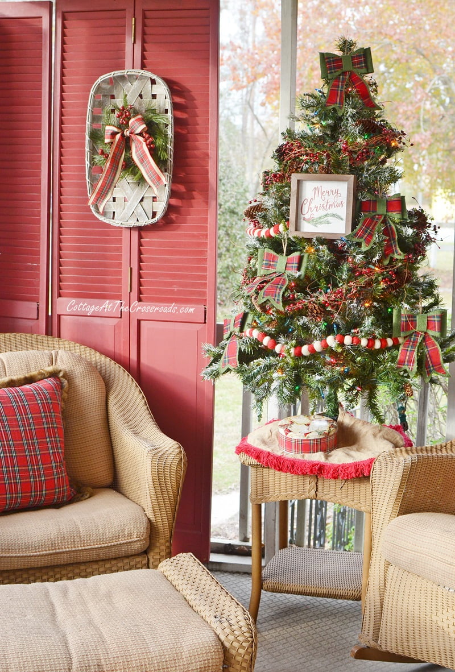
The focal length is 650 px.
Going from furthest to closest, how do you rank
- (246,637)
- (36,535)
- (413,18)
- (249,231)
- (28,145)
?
(413,18), (28,145), (249,231), (36,535), (246,637)

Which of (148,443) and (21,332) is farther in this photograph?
(21,332)

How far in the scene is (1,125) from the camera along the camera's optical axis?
2672mm

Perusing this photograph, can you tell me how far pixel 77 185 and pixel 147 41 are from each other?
0.61m

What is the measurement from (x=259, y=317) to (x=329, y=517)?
2148 mm

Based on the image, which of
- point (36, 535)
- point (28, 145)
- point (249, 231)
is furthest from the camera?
point (28, 145)

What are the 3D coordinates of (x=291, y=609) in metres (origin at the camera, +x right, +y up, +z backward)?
(0.23, -1.00, -2.39)

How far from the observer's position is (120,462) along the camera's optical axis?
2.32 m

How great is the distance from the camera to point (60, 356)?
8.05 ft

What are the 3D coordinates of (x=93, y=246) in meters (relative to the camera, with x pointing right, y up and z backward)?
(-0.54, 0.36, -2.64)

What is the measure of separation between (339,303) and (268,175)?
1.67ft

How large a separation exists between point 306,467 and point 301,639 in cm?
65

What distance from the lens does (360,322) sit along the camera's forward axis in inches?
80.4

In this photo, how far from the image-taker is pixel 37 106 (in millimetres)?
2639

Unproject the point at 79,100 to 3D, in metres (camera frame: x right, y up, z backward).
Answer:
(-0.59, 0.93, -2.59)

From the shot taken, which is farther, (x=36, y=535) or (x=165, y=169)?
(x=165, y=169)

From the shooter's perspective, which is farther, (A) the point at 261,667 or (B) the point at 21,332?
(B) the point at 21,332

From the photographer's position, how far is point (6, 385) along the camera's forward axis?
223cm

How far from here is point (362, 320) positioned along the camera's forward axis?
2039mm

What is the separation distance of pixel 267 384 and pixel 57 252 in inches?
42.9

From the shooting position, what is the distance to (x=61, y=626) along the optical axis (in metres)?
1.36

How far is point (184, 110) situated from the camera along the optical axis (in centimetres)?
251

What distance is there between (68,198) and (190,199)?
51 centimetres
